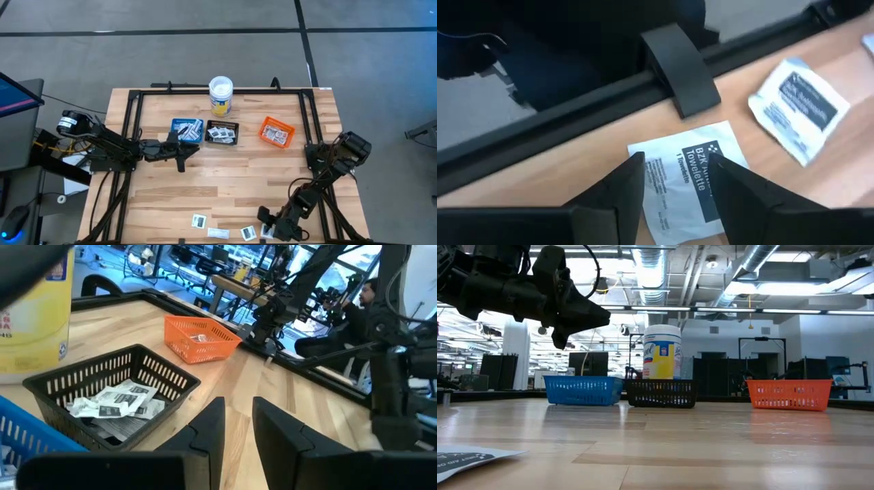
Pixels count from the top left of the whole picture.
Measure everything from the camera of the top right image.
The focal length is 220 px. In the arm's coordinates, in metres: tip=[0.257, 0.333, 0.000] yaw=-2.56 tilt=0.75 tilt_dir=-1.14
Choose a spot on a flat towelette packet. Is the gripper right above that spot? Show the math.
Flat towelette packet: at (686, 180)
Where the gripper would land: (675, 164)
Gap right in the image ~ 0.006 m
Gap up in the image ~ -0.007 m
Image right, in the arm's axes = (cos(yaw), sin(yaw)) = (cos(-2.56), sin(-2.56)) = (-0.836, -0.549)
Image up, in the arm's axes = (-sin(yaw), cos(yaw)) = (0.549, -0.836)
Move = gap right * image right + gap up * image up = 0.006 * (-0.836, -0.549) + (-0.007) * (0.549, -0.836) = (-0.009, 0.003) m
New position = tip + move = (0.257, 0.333) + (-0.009, 0.003) = (0.248, 0.336) m
Length of the move = sqrt((-0.009)**2 + 0.003**2) = 0.009 m
Lined up (within 0.02 m)? 0.009 < 0.02, so yes
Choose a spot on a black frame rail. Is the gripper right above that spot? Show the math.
Black frame rail: at (574, 109)
Where the gripper would land: (675, 164)
Gap right in the image ~ -0.054 m
Gap up in the image ~ 0.027 m
Image right, in the arm's axes = (cos(yaw), sin(yaw)) = (cos(-2.56), sin(-2.56)) = (-0.836, -0.549)
Image up, in the arm's axes = (-sin(yaw), cos(yaw)) = (0.549, -0.836)
Move = gap right * image right + gap up * image up = -0.054 * (-0.836, -0.549) + 0.027 * (0.549, -0.836) = (0.060, 0.007) m
New position = tip + move = (0.257, 0.333) + (0.060, 0.007) = (0.317, 0.340) m
Length of the move = sqrt(0.060**2 + 0.007**2) = 0.060 m
Lined up (within 0.02 m)? 0.060 >= 0.02, so no
